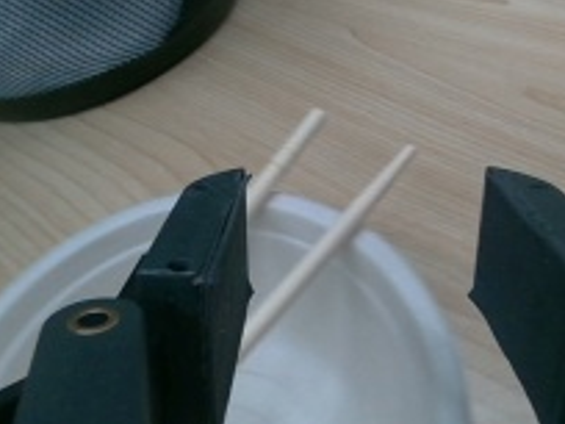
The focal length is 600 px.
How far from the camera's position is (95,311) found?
71mm

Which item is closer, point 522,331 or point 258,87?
point 522,331

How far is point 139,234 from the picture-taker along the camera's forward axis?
0.186 metres

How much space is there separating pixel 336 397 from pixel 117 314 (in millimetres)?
127

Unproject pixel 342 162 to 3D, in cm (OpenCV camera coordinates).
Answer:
(2.4, -2.0, 23.9)

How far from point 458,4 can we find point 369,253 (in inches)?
7.04

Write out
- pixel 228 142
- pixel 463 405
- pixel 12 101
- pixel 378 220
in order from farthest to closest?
1. pixel 12 101
2. pixel 228 142
3. pixel 378 220
4. pixel 463 405

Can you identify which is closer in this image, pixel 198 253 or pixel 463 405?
pixel 198 253

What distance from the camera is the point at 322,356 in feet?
0.631

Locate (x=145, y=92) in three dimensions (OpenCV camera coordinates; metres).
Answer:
(-0.066, -0.059, 0.295)

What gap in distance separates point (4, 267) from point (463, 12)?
23.3 cm

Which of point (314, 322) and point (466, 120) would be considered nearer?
point (314, 322)

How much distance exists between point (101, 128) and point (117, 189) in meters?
0.043

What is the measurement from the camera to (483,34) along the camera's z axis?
0.880 feet

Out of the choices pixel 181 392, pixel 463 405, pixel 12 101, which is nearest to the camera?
pixel 181 392

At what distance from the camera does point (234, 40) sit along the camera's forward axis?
307 mm

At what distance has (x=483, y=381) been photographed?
17.6cm

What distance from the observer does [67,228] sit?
251 millimetres

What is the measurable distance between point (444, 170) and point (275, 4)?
0.489ft

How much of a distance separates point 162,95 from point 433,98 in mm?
129

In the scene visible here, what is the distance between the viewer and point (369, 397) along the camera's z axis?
0.594 feet

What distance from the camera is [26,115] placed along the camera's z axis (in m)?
0.296

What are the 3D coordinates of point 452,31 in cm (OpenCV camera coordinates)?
(8.0, -8.5, 27.4)
